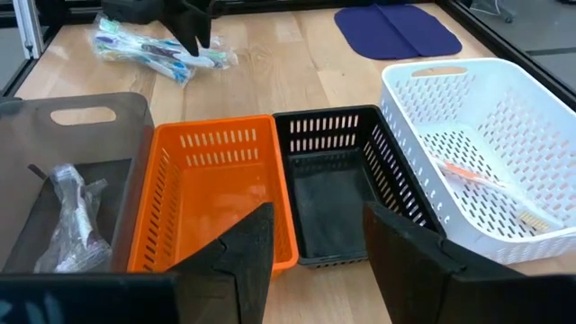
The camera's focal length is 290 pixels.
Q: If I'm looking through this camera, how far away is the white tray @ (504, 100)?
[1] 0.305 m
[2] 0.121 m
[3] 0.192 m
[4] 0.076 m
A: [1] 0.305 m
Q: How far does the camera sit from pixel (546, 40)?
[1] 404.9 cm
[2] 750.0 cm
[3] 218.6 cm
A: [3] 218.6 cm
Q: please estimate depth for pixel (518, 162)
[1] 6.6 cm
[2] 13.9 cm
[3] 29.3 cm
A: [3] 29.3 cm
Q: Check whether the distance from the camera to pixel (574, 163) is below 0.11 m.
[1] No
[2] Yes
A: [1] No
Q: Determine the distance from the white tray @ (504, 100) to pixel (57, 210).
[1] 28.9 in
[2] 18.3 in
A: [2] 18.3 in
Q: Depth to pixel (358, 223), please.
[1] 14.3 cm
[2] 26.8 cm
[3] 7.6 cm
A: [2] 26.8 cm
